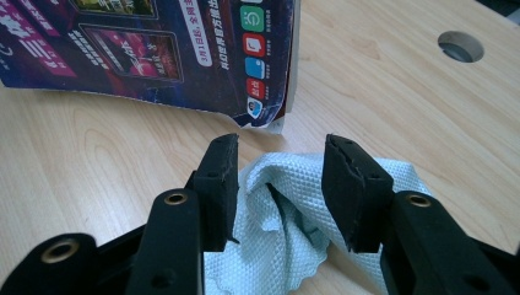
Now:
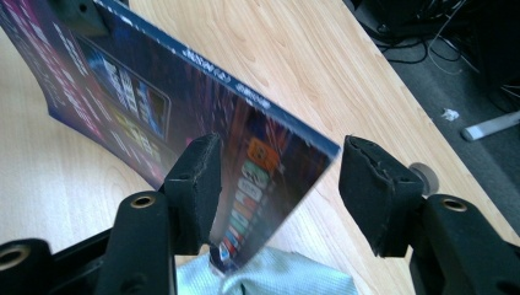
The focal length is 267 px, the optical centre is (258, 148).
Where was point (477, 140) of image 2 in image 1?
hidden
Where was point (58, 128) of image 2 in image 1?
[19, 107]
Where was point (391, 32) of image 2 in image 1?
out of view
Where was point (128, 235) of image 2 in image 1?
on the gripper
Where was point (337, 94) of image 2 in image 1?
out of view
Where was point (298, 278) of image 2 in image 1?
hidden
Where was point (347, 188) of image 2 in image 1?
on the gripper
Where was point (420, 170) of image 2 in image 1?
[452, 38]
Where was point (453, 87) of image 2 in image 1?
out of view
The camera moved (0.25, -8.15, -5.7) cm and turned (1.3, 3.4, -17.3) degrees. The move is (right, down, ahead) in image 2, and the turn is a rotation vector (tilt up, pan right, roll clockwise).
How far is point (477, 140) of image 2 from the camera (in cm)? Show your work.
Same point in image 1: hidden, so can't triangulate
Depth ≈ 133.5 cm
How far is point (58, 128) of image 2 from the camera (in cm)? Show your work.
Same point in image 1: (19, 107)
Lens distortion: small
Corrected for the turn = (19, 107) rotated by (-1.3, -3.4, 17.3) degrees = (15, 36)
Shift in y = 36 - 128 = -92 px
Pixels from centre = 36 - 148 = -112 px
Depth = (focal length × move down - pixels from centre × move ahead) / shift = (267 × (-8.15) - (-112) × (-5.7)) / (-92) = (-2176.05 - 638.4) / (-92) = -2814.45 / (-92) = 30.6 cm
